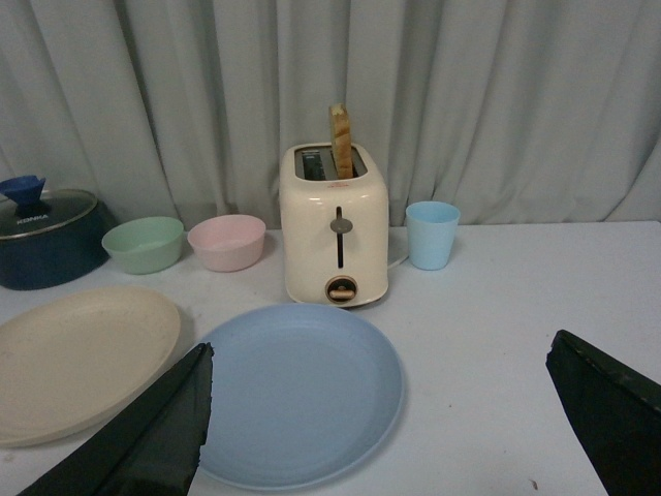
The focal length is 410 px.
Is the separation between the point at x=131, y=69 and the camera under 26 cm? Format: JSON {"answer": false}
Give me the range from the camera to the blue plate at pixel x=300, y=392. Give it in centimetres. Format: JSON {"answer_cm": 42.1}
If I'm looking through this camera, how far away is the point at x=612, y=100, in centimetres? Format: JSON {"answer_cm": 61.0}
